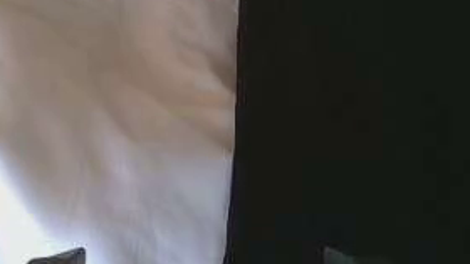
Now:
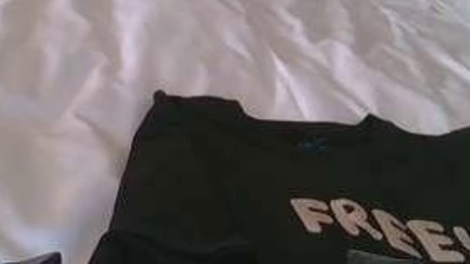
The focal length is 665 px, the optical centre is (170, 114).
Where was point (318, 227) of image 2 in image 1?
out of view
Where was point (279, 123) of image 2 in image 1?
out of view
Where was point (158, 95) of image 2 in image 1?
out of view
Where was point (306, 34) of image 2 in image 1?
out of view
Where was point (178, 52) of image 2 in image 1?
out of view
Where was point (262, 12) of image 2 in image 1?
out of view
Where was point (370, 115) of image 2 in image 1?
out of view
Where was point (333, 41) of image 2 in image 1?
out of view
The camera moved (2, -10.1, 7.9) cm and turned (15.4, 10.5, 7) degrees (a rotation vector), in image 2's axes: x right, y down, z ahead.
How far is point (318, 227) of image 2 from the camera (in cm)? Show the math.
In image 1: out of view, so can't triangulate
Depth by eye ≈ 52.9 cm
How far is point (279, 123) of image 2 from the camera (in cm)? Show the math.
In image 1: out of view, so can't triangulate
Depth by eye ≈ 73.2 cm
